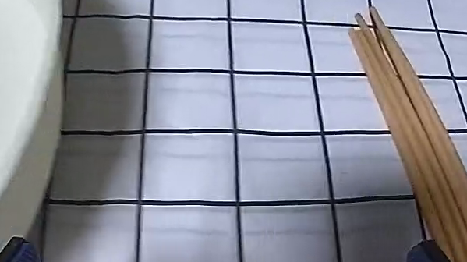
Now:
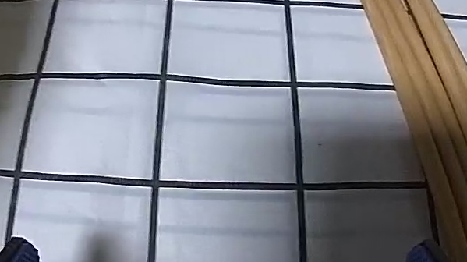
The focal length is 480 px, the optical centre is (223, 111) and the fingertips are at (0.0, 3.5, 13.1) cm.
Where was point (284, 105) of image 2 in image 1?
[317, 148]
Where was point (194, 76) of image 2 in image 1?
[254, 129]
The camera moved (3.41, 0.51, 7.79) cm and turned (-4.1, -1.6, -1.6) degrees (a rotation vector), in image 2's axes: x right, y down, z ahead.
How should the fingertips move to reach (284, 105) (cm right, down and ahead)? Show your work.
In image 1: (317, 148)
Lens distortion: small
With the camera's turn undone = (317, 148) rotated by (4.1, 1.6, 1.6) degrees = (330, 116)
Parallax in x = 330 - 284 = 46 px
Pixels from centre = 330 - 223 = 107 px
Depth = (focal length * move right - pixels from centre * move ahead) / parallax = (480 * 3.41 - 107 * 7.79) / 46 = (1636.8 - 833.53) / 46 = 803.27 / 46 = 17.5 cm
Right of the camera = (x - centre x) * depth / focal length = (284 - 223) * 17.5 / 480 = 2.2 cm
Down from the camera = (y - centre y) * depth / focal length = (105 - 111) * 17.5 / 480 = -0.2 cm
Offset = (right, down, depth) - fingertips = (2.2, -0.2, 17.5) - (0.0, 3.5, 13.1) = (2.2, -3.7, 4.4) cm
Between the fingers? no
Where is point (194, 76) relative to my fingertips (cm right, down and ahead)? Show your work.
In image 1: (254, 129)
Lens distortion: small
With the camera's turn undone = (254, 129) rotated by (4.1, 1.6, 1.6) degrees = (267, 96)
Parallax in x = 267 - 194 = 73 px
Pixels from centre = 267 - 223 = 44 px
Depth = (focal length * move right - pixels from centre * move ahead) / parallax = (480 * 3.41 - 44 * 7.79) / 73 = (1636.8 - 342.76) / 73 = 1294.04 / 73 = 17.7 cm
Right of the camera = (x - centre x) * depth / focal length = (194 - 223) * 17.7 / 480 = -1.1 cm
Down from the camera = (y - centre y) * depth / focal length = (76 - 111) * 17.7 / 480 = -1.3 cm
Offset = (right, down, depth) - fingertips = (-1.1, -1.3, 17.7) - (0.0, 3.5, 13.1) = (-1.1, -4.8, 4.6) cm
Between the fingers? no
